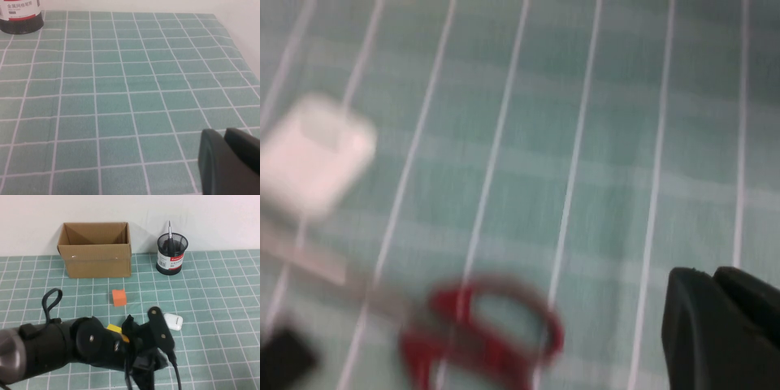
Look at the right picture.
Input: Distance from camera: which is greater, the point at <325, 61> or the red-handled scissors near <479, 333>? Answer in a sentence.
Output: Between the point at <325, 61> and the red-handled scissors near <479, 333>, the more distant from the lens is the point at <325, 61>.
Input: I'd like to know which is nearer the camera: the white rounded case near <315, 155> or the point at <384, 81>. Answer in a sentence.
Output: The nearer to the camera, of the white rounded case near <315, 155> and the point at <384, 81>, is the white rounded case near <315, 155>.
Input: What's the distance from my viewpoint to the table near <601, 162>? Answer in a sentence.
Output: The camera sees the table near <601, 162> at a depth of 0.253 m.
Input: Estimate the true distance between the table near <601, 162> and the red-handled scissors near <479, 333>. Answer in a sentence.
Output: The distance from the table near <601, 162> to the red-handled scissors near <479, 333> is 0.105 m.
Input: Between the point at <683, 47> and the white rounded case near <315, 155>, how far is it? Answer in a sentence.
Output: The actual distance between the white rounded case near <315, 155> and the point at <683, 47> is close to 0.202 m.
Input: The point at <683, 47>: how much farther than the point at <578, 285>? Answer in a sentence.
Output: Relative to the camera, the point at <683, 47> is deeper than the point at <578, 285> by 0.043 m.
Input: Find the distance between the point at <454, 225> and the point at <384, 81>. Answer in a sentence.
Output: As the crow flies, the point at <454, 225> to the point at <384, 81> is 0.097 m.
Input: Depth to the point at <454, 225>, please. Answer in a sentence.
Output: Measured from the camera, the point at <454, 225> is 0.244 m away.
